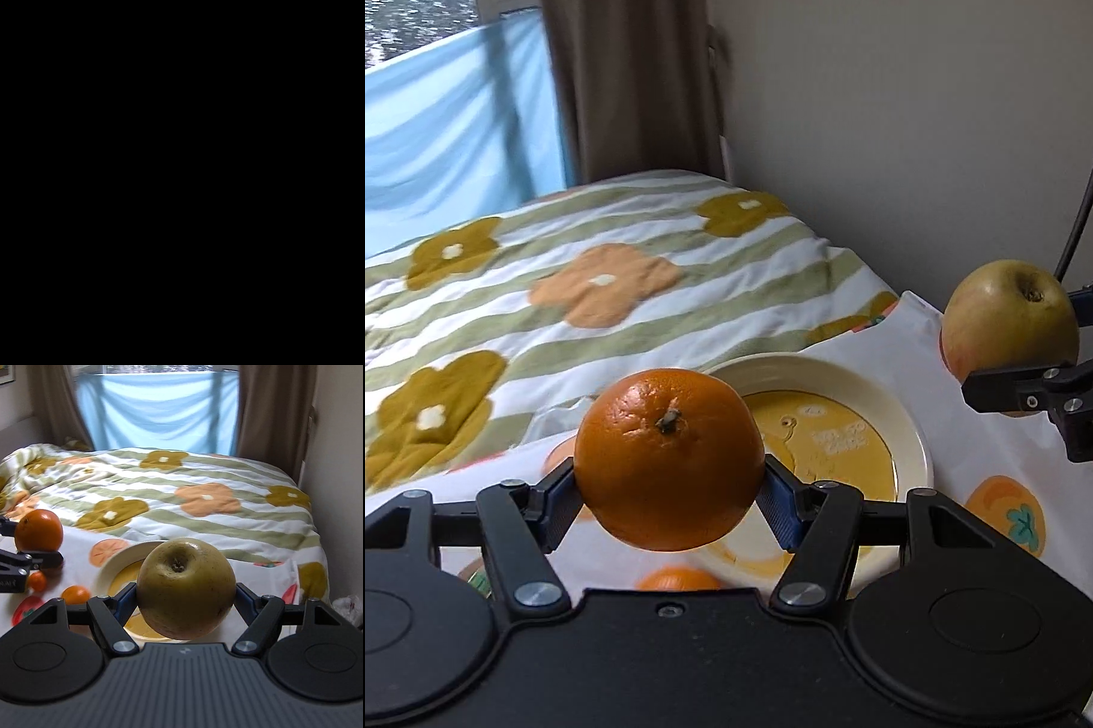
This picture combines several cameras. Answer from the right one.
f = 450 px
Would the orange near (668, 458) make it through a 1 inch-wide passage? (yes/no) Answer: no
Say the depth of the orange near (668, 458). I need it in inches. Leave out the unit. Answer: 4
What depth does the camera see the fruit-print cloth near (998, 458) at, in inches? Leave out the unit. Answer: 12
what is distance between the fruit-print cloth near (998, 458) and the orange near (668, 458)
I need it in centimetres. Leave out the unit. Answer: 33
